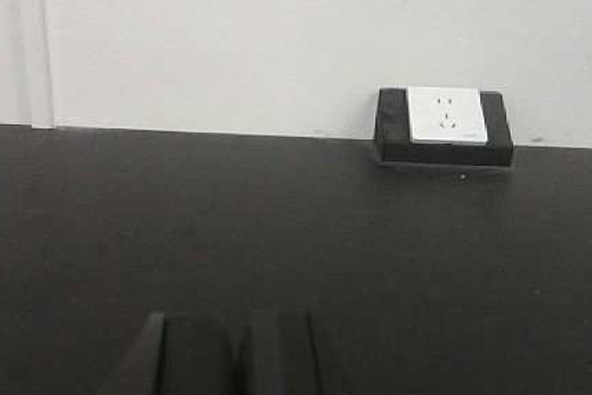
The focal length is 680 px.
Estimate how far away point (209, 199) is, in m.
0.659
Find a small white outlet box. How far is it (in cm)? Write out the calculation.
Location: (443, 113)
Opposite edges: (409, 116), (483, 116)
Span in the image = 483 - 409 = 74 px
Physical span: about 8.5 cm
Distance = focal length * physical span / span in the image = 680 * 8.5 / 74 = 78.1 cm
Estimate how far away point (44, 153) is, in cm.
76.7
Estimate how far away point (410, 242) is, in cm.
58.3
